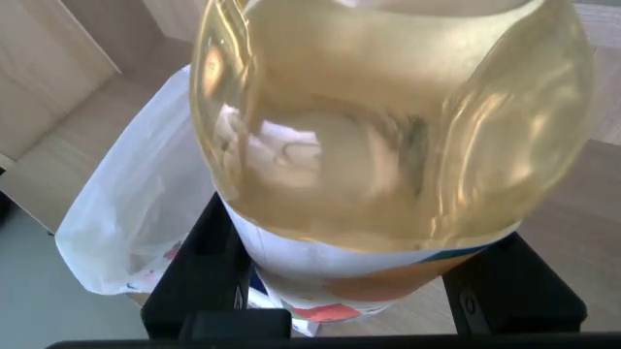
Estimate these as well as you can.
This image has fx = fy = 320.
Operator: what depth is pixel [82, 100] at
Robot: 69.5cm
Operator: How much more distant from the viewpoint is pixel [173, 26] than pixel [540, 225]?
Robot: 31.5cm
Operator: nearer the camera? pixel [609, 187] or pixel [45, 107]
Robot: Pixel [609, 187]
Operator: Give me the range from the camera to pixel [150, 147].
Robot: 45.6cm
Operator: How far back from the lens is pixel [597, 190]?
Robot: 40.1cm
